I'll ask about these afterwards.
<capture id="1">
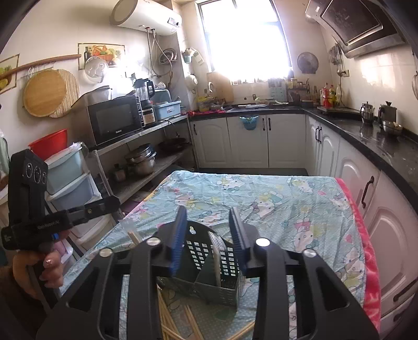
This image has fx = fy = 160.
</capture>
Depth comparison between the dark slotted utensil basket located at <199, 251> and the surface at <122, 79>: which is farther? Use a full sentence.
Of the dark slotted utensil basket located at <199, 251> and the surface at <122, 79>, the camera is farther from the surface at <122, 79>.
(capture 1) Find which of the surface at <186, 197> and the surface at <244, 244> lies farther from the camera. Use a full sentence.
Of the surface at <186, 197> and the surface at <244, 244>, the one sitting further away is the surface at <186, 197>.
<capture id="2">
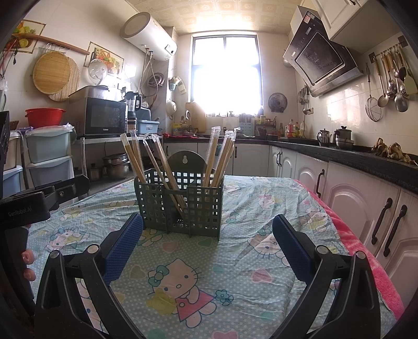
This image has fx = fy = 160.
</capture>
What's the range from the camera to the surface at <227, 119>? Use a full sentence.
The surface at <227, 119> appears at a camera distance of 224.4 cm.
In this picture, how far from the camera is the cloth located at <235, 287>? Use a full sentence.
From the viewpoint of this photo, the cloth located at <235, 287> is 17.4 cm away.
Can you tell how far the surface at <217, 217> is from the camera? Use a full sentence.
The distance between the lens and the surface at <217, 217> is 28.6 cm.
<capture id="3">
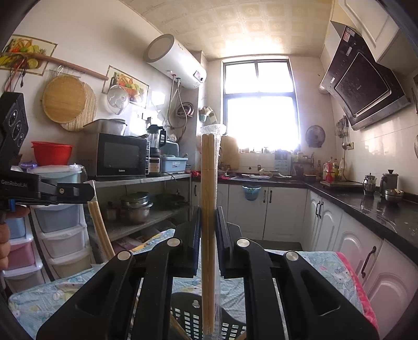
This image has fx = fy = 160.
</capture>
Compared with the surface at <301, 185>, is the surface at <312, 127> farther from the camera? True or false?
true
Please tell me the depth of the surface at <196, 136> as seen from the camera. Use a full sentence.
The z-distance from the camera to the surface at <196, 136> is 205.5 cm.
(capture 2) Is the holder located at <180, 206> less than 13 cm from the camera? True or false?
false
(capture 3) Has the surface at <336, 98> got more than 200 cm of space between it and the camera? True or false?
false
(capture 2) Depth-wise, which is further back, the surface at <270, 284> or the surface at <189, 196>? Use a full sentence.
Comparing the surface at <270, 284> with the surface at <189, 196>, the object at greater depth is the surface at <189, 196>.
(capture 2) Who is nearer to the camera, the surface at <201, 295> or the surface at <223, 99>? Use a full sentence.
Between the surface at <201, 295> and the surface at <223, 99>, the one that comes first in depth is the surface at <201, 295>.
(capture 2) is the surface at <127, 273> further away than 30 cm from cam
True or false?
false
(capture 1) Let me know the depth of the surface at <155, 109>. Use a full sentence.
The range from the camera to the surface at <155, 109> is 129.7 cm.
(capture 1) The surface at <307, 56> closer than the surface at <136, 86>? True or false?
false
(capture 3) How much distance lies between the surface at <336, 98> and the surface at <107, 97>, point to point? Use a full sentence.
Measured point to point, the surface at <336, 98> and the surface at <107, 97> are 213.7 cm apart.
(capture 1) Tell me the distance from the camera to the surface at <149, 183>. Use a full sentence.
The range from the camera to the surface at <149, 183> is 135.0 cm.
